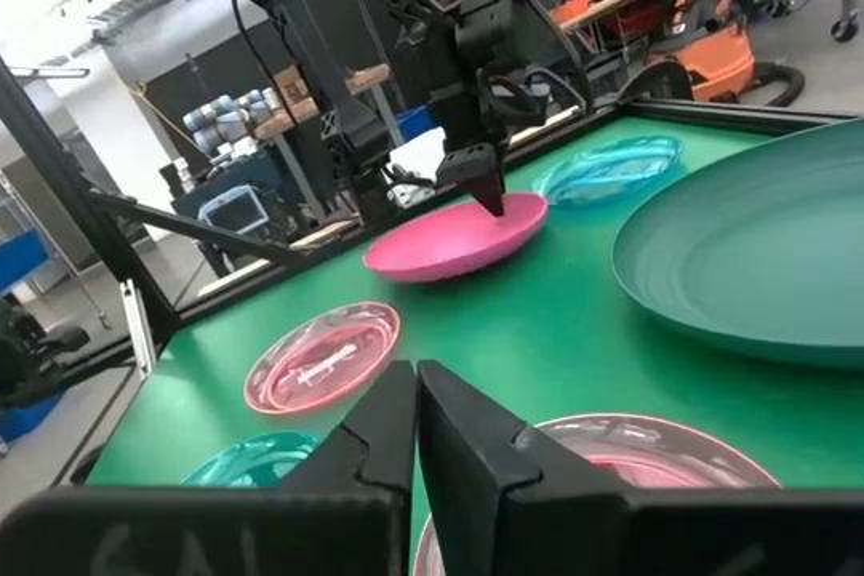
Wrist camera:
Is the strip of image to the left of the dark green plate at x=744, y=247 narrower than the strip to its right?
no
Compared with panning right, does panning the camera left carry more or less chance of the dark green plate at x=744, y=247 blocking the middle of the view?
less
